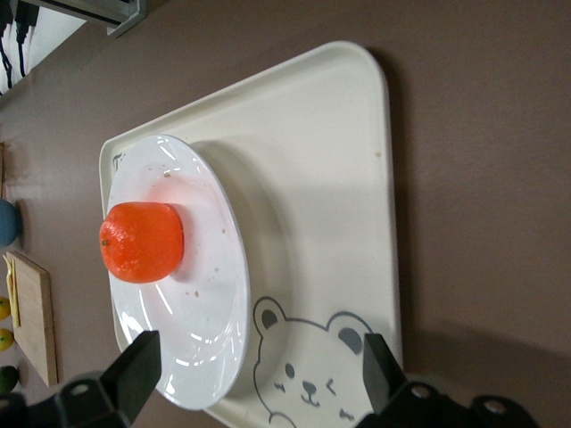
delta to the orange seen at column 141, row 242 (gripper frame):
0.110m to the left; 0.022m up; 0.127m forward
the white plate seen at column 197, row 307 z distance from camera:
0.323m
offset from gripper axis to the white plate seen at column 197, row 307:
0.072m to the left; 0.044m down
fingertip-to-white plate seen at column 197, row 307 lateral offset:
0.072m to the left
